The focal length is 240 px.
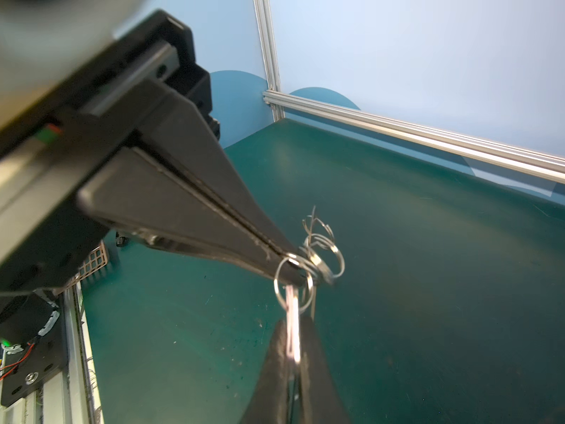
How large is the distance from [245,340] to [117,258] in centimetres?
32.6

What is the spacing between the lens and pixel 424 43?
45.8 cm

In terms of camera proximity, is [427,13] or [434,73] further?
[434,73]

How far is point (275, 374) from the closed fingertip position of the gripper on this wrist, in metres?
0.027

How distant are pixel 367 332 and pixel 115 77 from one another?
1.162 ft

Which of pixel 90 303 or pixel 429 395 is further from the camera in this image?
pixel 90 303

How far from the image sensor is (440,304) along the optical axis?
33.2 cm

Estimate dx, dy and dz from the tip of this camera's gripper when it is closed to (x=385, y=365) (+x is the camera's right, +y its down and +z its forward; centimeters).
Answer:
(12.3, 12.8, 19.8)

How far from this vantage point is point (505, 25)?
0.362 m

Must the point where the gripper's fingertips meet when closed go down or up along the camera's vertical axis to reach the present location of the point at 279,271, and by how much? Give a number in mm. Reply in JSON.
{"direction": "up", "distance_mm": 22}

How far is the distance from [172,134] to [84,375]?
1.426 ft

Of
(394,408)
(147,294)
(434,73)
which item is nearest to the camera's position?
(394,408)

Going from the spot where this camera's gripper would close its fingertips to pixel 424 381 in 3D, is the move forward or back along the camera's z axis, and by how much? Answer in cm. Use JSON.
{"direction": "forward", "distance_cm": 18.1}

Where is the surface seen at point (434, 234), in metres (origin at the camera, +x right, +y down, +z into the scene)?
(0.268, 0.036, 0.413)

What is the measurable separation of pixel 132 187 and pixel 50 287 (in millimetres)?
48

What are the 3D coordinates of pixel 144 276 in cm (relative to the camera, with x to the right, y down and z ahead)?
(-25.2, 10.7, 44.9)

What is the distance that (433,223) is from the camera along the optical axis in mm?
430

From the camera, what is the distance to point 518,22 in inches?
13.80

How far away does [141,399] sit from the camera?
314 mm

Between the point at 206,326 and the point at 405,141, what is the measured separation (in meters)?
0.575

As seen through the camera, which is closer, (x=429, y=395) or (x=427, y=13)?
(x=429, y=395)

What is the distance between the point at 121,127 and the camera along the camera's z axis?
70 mm

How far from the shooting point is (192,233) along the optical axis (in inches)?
3.01

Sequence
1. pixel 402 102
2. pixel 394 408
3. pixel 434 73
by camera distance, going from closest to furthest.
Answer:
pixel 394 408 → pixel 434 73 → pixel 402 102

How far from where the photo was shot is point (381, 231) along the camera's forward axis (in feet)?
1.437

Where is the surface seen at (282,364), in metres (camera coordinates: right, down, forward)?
(0.000, 0.042, 0.074)

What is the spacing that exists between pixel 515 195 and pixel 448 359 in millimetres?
354
